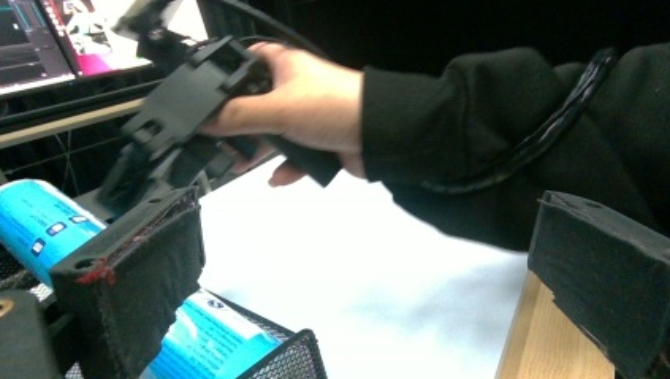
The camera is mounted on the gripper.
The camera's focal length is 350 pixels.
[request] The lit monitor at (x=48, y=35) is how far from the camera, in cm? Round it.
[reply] 141 cm
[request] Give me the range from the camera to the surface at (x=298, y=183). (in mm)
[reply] 580 mm
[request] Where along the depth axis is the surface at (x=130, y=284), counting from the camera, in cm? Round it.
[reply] 7 cm
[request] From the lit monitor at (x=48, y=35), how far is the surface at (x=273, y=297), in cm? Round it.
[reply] 172 cm
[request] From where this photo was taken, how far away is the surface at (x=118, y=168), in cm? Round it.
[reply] 20 cm
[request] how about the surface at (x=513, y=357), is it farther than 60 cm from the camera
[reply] Nope
